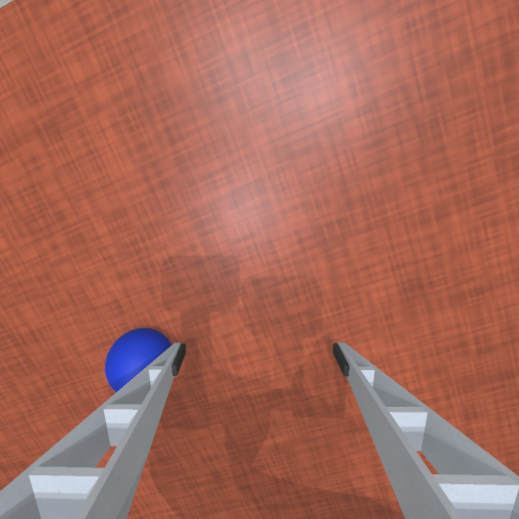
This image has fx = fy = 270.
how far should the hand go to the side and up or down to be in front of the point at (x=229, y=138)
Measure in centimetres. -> 1 cm to the left, then 9 cm up
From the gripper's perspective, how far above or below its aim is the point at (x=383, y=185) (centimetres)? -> 7 cm up
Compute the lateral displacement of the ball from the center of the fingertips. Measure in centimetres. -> 5 cm to the left
